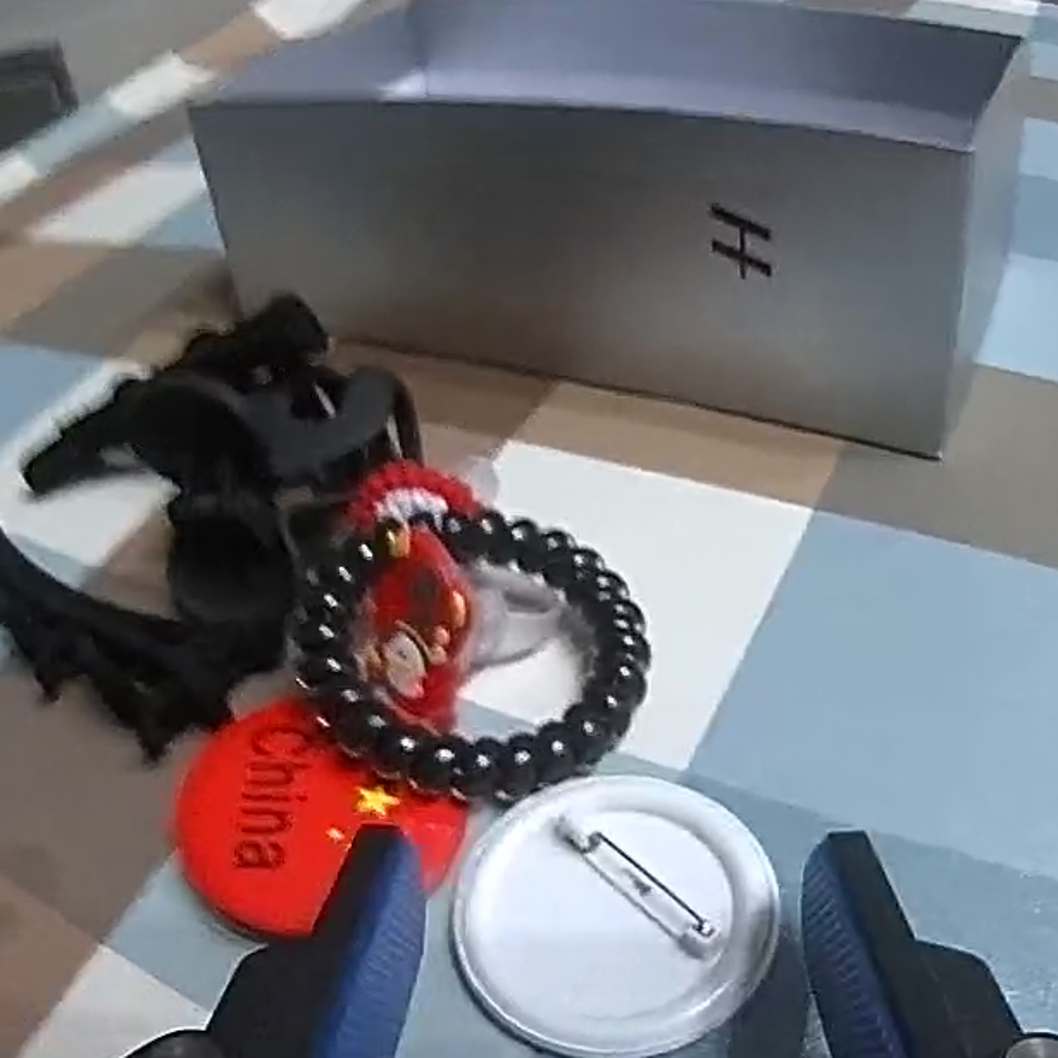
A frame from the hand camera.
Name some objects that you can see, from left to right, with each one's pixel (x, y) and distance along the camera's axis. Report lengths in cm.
red round China badge: [269, 812]; 14.1 cm
black bead bracelet: [333, 588]; 15.6 cm

